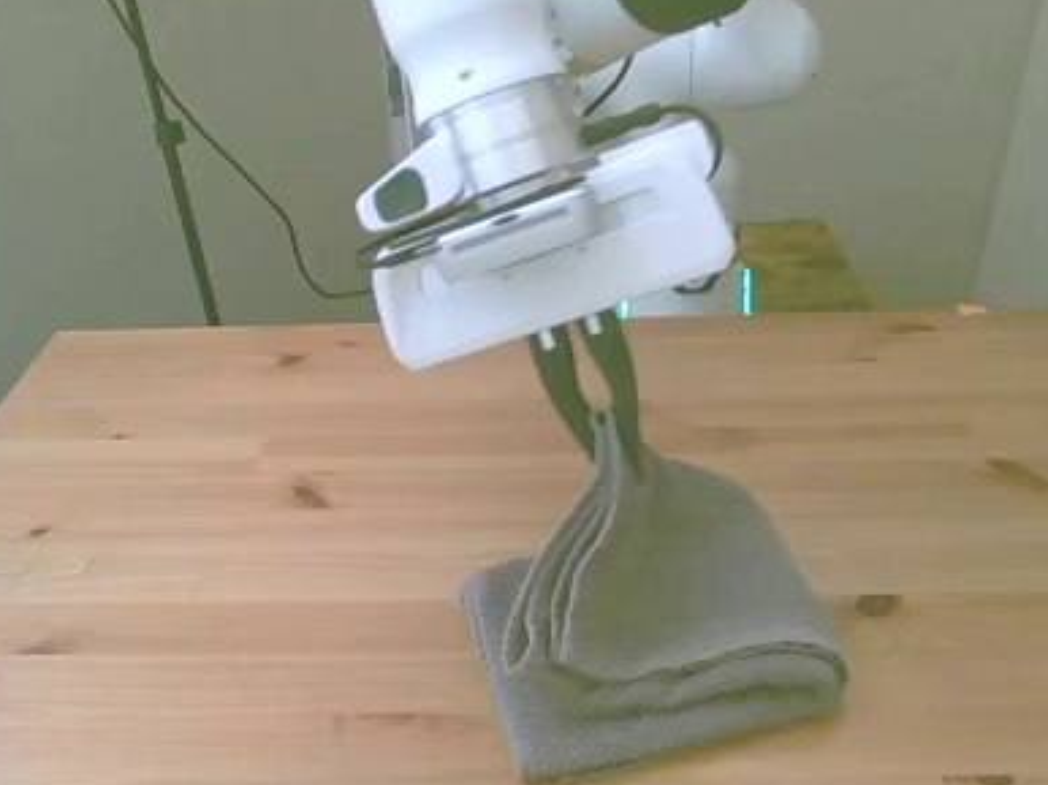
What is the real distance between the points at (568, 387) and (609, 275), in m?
0.07
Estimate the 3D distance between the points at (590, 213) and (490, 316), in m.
0.08
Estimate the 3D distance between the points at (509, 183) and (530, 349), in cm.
9.8
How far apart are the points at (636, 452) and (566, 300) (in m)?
0.10
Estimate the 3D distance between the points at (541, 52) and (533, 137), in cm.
4.6
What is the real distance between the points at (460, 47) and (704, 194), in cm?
14.6
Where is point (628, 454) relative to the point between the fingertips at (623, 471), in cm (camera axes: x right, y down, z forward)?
0.2, -1.0, -1.4
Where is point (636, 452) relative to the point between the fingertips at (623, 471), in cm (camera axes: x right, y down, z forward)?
0.6, -1.2, -1.5
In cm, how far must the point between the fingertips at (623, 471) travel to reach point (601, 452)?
2.1
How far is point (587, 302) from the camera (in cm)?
58.1
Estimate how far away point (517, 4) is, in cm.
54.2
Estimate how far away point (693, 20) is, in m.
0.56
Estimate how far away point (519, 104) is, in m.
0.54
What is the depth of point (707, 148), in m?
0.57
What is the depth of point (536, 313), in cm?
58.6
